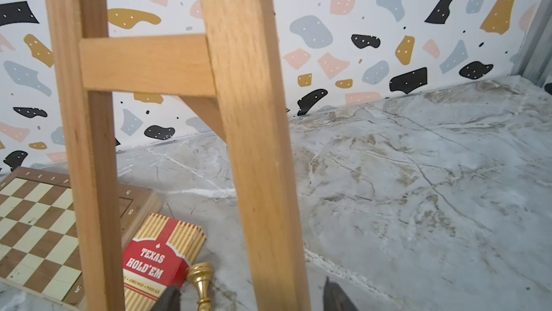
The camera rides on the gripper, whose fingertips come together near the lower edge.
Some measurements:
TCP correction for the easel:
1.1 centimeters left, 7.0 centimeters up
the chessboard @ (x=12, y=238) from gripper fingertips:
32.8 centimeters
end effector to the easel axial:
2.1 centimeters
